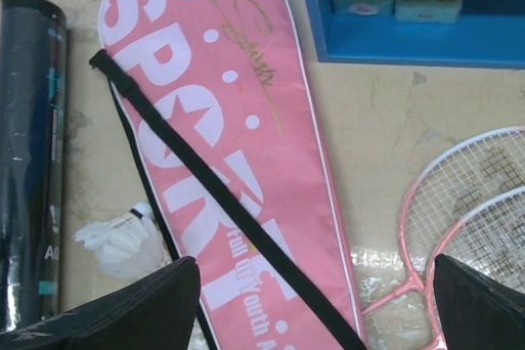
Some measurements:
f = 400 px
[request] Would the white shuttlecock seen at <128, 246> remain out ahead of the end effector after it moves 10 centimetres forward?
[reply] Yes.
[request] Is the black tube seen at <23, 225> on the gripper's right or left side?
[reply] left
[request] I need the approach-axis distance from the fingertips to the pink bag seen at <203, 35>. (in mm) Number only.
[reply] 387
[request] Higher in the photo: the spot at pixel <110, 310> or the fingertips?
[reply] The fingertips.
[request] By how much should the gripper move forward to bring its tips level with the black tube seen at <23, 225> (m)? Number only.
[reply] 0.178
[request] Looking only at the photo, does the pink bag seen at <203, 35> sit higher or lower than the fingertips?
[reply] Higher.
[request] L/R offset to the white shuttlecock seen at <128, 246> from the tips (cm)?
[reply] 19.4 left
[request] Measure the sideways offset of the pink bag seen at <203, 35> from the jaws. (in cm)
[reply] 13.7 left
